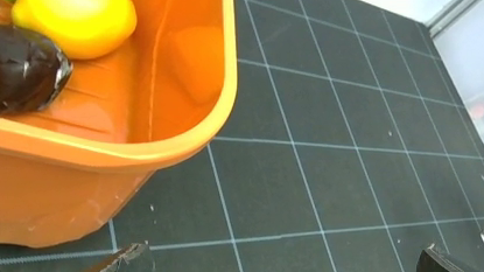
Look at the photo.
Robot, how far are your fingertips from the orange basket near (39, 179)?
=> Looks like 12.8 cm.
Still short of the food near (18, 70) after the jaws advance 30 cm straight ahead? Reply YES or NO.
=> NO
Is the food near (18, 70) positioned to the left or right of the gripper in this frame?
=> Left, as far as I can tell.
